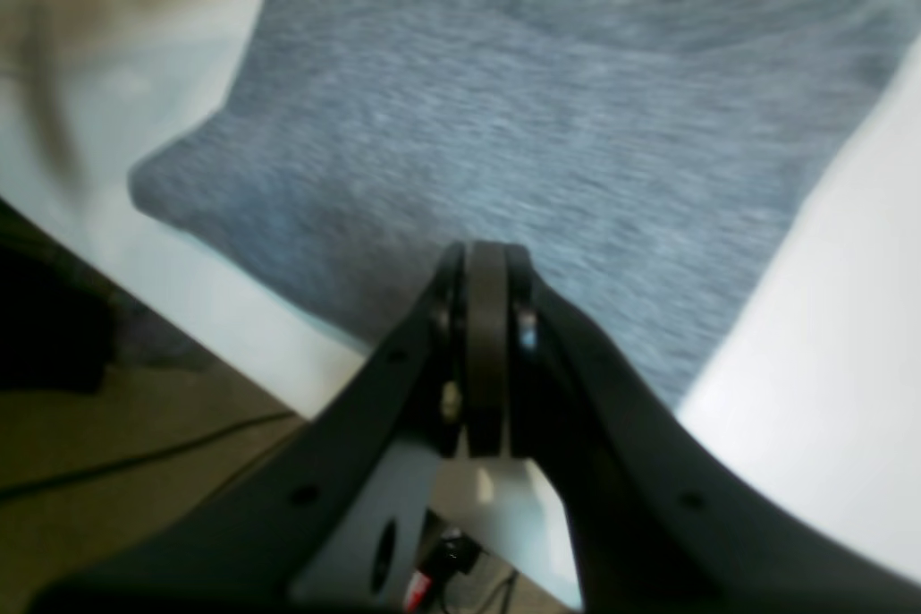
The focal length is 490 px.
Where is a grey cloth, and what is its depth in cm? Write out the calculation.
Pixel: (611, 132)
Edge pixels: (136, 202), (800, 202)
Apparent span = 800 − 136 = 664 px
True span ≈ 24.3 cm
Depth = focal length × true span / apparent span = 490 × 24.3 / 664 = 17.9 cm
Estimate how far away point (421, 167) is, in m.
0.175
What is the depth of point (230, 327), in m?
0.186
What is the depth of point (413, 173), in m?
0.175
